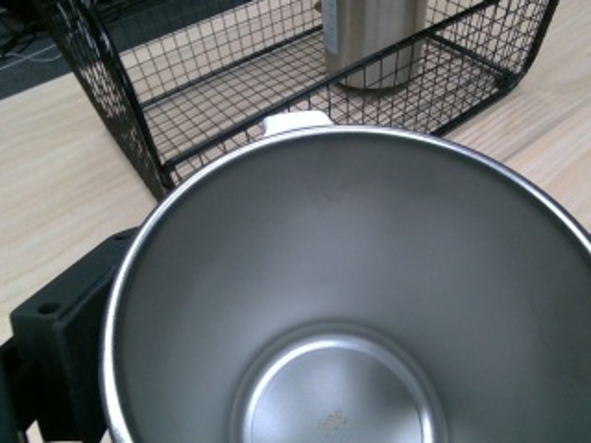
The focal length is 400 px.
1. So which is further, the point at [26, 176] or the point at [265, 26]?
point at [265, 26]
2. What's the z-distance of the basket seen at [204, 102] from the camera in cm? Leave out the unit.
37.7
3. The point at [265, 26] and the basket seen at [204, 102]: distance in cm? Leave out the unit.
14.3
